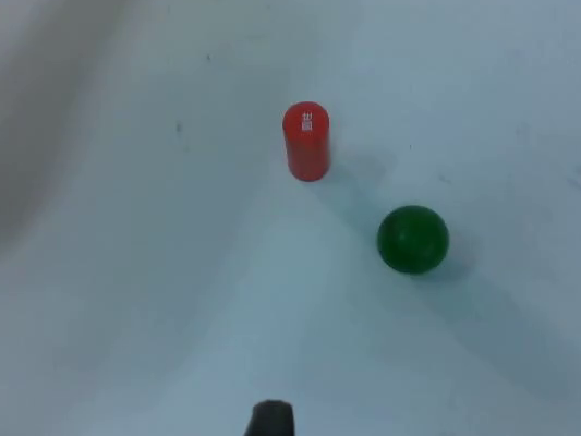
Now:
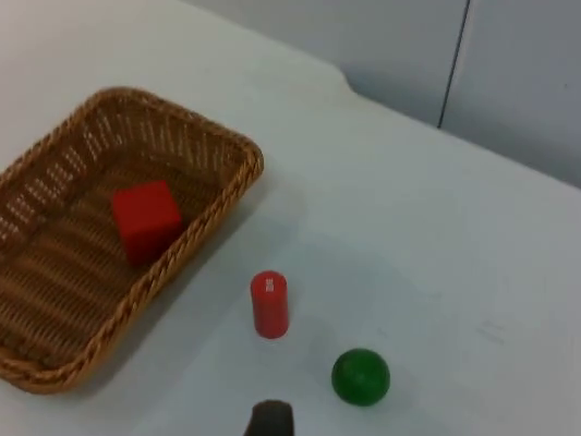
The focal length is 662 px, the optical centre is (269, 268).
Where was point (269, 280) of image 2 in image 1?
[307, 115]
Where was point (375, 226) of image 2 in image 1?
[453, 29]
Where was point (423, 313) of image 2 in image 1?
[501, 154]
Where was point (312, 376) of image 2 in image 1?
[354, 231]
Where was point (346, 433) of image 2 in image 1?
[389, 302]
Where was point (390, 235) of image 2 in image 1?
[471, 44]
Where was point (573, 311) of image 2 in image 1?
out of view
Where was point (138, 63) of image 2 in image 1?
out of view
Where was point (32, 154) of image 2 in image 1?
out of view
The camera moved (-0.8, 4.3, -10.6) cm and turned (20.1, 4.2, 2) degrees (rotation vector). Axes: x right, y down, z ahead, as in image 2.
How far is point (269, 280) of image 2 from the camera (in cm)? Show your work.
Match in image 1: (307, 115)
Lens distortion: small
With the camera's turn undone = (307, 115) rotated by (-20.1, -4.2, -2) degrees = (256, 350)
Parallax in y = 350 - 280 = 70 px
Pixels from centre = 350 - 268 = 82 px
Depth = (focal length × move down - pixels from centre × move ahead) / parallax = (662 × 4.3 - 82 × (-10.6)) / 70 = (2846.6 - (-869.2)) / 70 = 3715.8 / 70 = 53.1 cm
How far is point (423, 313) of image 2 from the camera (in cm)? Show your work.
Match in image 1: (501, 154)
Lens distortion: small
With the camera's turn undone = (501, 154) rotated by (-20.1, -4.2, -2) degrees = (447, 382)
Parallax in y = 382 - 313 = 69 px
Pixels from centre = 382 - 268 = 114 px
Depth = (focal length × move down - pixels from centre × move ahead) / parallax = (662 × 4.3 - 114 × (-10.6)) / 69 = (2846.6 - (-1208.4)) / 69 = 4055 / 69 = 58.8 cm
